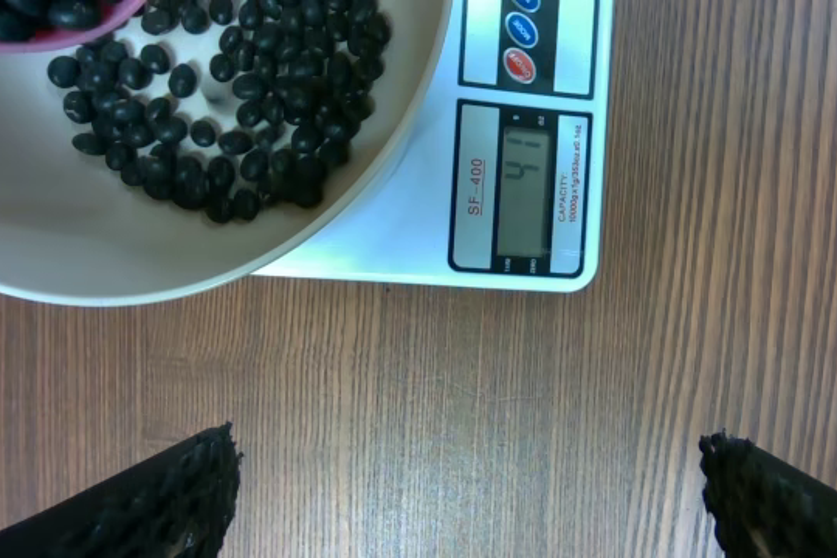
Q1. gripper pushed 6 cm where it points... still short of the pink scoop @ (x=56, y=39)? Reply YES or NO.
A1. YES

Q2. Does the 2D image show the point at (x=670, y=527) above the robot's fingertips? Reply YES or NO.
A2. NO

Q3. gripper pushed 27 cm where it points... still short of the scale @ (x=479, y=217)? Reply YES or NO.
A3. NO

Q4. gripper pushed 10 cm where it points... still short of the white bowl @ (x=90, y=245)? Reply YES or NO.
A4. NO

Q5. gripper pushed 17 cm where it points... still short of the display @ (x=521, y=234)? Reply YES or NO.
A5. NO

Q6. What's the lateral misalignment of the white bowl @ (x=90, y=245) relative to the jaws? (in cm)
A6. left: 11.8 cm

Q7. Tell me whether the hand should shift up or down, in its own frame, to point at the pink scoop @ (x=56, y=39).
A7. up

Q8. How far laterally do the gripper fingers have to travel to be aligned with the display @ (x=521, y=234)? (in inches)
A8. right: 0.6 in

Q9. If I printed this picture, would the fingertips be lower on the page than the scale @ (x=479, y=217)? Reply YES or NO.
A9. YES

